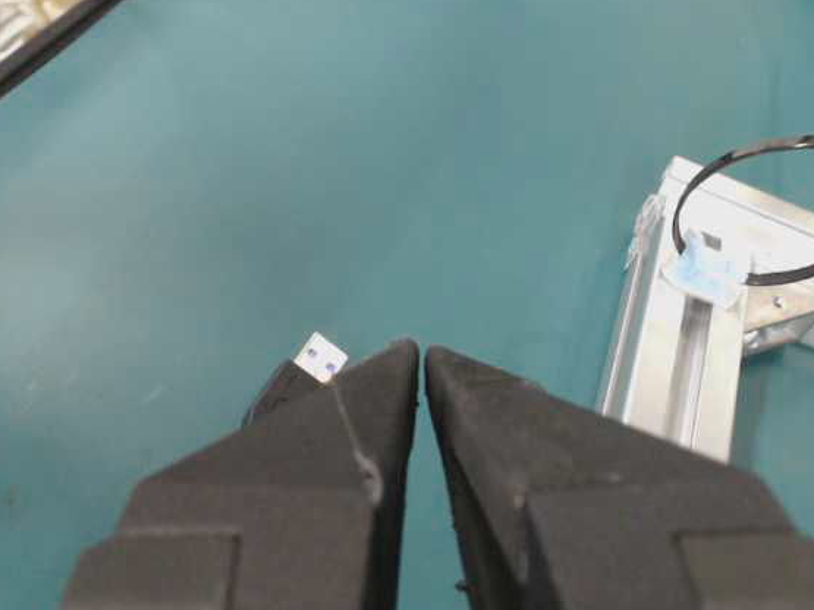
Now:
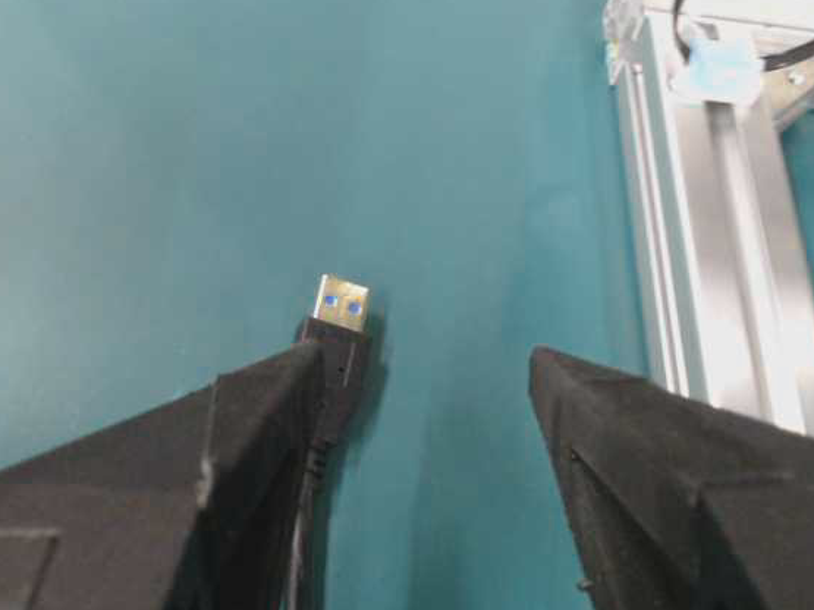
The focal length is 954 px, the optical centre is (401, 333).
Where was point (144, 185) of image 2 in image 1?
[201, 223]
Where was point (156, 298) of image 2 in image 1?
[173, 309]
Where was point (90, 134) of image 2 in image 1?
[175, 173]
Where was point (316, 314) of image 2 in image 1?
[296, 360]
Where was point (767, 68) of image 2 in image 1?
[747, 281]
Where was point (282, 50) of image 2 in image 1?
[355, 159]
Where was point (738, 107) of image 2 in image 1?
[715, 308]
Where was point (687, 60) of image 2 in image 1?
[680, 255]
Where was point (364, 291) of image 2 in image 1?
[344, 357]
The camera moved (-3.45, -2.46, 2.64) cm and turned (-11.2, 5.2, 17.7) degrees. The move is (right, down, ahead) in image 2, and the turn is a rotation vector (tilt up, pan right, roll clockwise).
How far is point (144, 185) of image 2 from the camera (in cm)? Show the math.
Same point in image 1: (201, 223)
Lens distortion: small
With the camera's turn undone = (201, 223) rotated by (11.2, -5.2, -17.7) degrees = (45, 110)
Disparity in x = 45 - 144 = -99 px
Pixels from centre = 45 - 401 = -356 px
Depth = (focal length * move right - pixels from centre * move ahead) / disparity = (954 * (-3.45) - (-356) * 2.64) / (-99) = (-3291.3 - (-939.84)) / (-99) = -2351.46 / (-99) = 23.8 cm
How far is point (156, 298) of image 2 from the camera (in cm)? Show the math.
Same point in image 1: (173, 309)
Lens distortion: small
With the camera's turn undone = (173, 309) rotated by (11.2, -5.2, -17.7) degrees = (50, 207)
Disparity in x = 50 - 156 = -106 px
Pixels from centre = 50 - 401 = -351 px
Depth = (focal length * move right - pixels from centre * move ahead) / disparity = (954 * (-3.45) - (-351) * 2.64) / (-106) = (-3291.3 - (-926.64)) / (-106) = -2364.66 / (-106) = 22.3 cm
